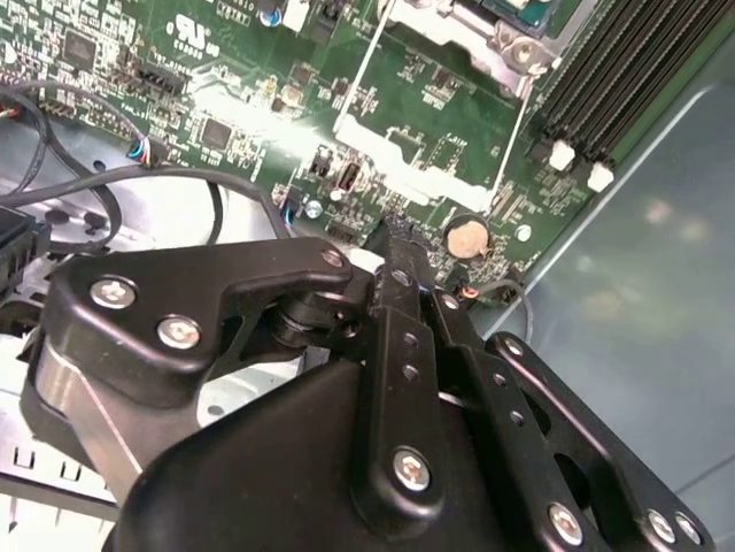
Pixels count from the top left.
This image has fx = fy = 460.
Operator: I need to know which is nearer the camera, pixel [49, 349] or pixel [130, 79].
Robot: pixel [49, 349]
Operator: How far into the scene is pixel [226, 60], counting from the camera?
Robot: about 0.179 m
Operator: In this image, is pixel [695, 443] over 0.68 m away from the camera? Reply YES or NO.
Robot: NO
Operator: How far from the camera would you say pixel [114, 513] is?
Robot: about 0.210 m
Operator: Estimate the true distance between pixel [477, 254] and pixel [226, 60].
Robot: about 0.139 m
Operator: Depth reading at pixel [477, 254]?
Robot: about 0.221 m
